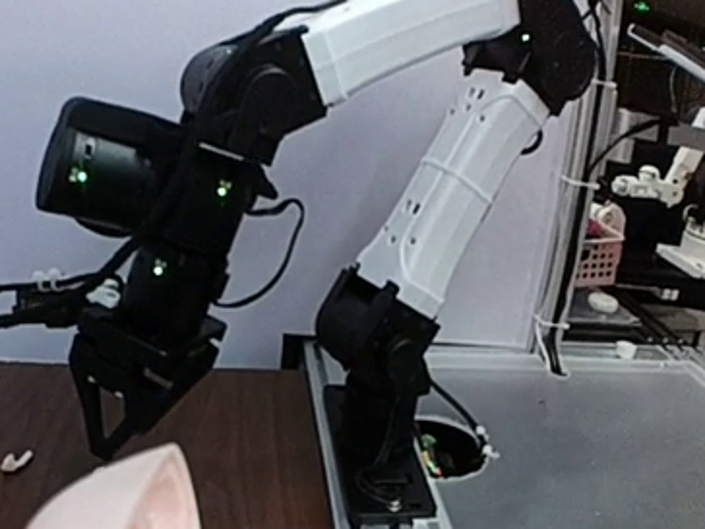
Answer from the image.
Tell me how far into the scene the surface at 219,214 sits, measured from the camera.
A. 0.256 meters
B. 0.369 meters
B. 0.369 meters
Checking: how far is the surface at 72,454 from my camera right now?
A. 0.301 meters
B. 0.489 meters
B. 0.489 meters
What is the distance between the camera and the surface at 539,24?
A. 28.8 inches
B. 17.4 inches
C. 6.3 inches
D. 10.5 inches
B. 17.4 inches
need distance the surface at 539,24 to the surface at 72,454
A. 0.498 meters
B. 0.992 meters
A. 0.498 meters
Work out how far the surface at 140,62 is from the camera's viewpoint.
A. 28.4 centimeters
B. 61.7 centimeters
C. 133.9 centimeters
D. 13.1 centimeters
B. 61.7 centimeters
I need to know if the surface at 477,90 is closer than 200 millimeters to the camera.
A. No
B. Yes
A. No
